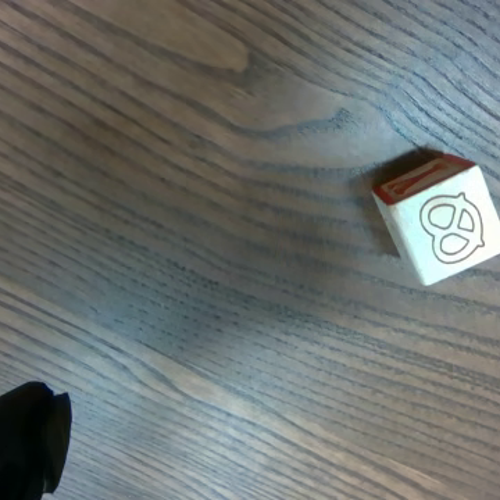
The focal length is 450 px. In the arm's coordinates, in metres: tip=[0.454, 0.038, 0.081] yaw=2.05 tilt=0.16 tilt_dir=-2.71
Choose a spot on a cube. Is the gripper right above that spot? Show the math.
Cube: pixel (436, 206)
Going straight down, the gripper lands at: (273, 272)
Offset right in the picture ~ 0.050 m
Offset up in the picture ~ 0.034 m
Picture right, in the arm's axes = (cos(yaw), sin(yaw)) = (cos(2.05), sin(2.05)) = (-0.461, 0.887)
Picture up, in the arm's axes = (-sin(yaw), cos(yaw)) = (-0.887, -0.461)
Move = offset right * picture right + offset up * picture up = 0.050 * (-0.461, 0.887) + 0.034 * (-0.887, -0.461) = (-0.053, 0.029) m
Goal = tip + move = (0.454, 0.038) + (-0.053, 0.029) = (0.401, 0.067) m
Distance to move = sqrt((-0.053)**2 + 0.029**2) = 0.060 m
Lined up (within 0.02 m)? 0.060 >= 0.02, so no
